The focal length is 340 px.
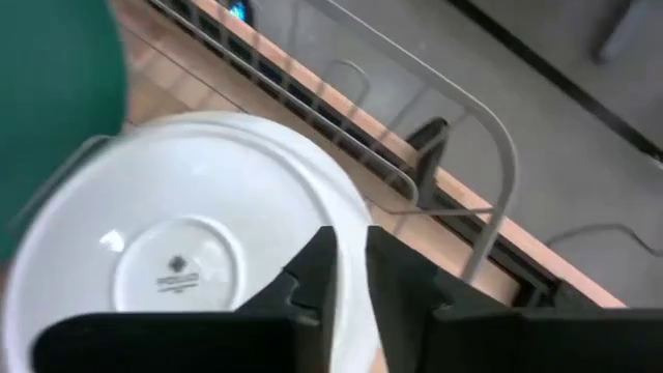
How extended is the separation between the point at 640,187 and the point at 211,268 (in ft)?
5.781

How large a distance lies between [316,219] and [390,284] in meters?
0.113

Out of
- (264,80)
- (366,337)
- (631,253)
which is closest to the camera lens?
(366,337)

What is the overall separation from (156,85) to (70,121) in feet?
0.279

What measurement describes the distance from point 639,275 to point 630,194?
0.314 meters

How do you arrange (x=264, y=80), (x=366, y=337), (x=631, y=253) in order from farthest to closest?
(x=631, y=253)
(x=264, y=80)
(x=366, y=337)

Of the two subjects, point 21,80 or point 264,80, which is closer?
point 21,80

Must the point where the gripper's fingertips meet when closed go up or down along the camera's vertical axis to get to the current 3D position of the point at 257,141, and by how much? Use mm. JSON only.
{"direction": "up", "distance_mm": 45}

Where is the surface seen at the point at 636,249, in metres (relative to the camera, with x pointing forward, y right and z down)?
(1.296, 1.186, 0.246)

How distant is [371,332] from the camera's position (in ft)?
0.609

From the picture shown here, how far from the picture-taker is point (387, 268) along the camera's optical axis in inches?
3.20

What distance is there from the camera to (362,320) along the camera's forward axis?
183mm

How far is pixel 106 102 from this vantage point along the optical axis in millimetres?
224

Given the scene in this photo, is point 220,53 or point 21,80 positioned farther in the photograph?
point 220,53

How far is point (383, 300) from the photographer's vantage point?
0.085 m

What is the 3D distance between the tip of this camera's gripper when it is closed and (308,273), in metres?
0.040

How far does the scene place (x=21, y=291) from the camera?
0.574 feet

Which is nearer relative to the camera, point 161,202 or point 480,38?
point 161,202

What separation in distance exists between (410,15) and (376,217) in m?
1.329

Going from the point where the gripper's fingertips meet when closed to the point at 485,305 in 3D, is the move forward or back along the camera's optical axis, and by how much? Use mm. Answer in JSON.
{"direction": "back", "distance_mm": 49}

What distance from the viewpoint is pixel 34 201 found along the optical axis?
220mm

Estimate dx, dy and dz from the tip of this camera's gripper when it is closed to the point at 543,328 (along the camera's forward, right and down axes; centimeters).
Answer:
(-7.3, 1.3, -0.3)

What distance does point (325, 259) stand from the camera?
80 millimetres

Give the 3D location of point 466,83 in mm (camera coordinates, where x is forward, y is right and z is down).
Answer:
(1341, 543, -407)

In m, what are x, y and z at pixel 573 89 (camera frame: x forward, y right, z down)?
(1.399, 1.016, -0.401)

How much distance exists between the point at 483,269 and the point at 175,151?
26.5 cm

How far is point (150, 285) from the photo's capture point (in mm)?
179
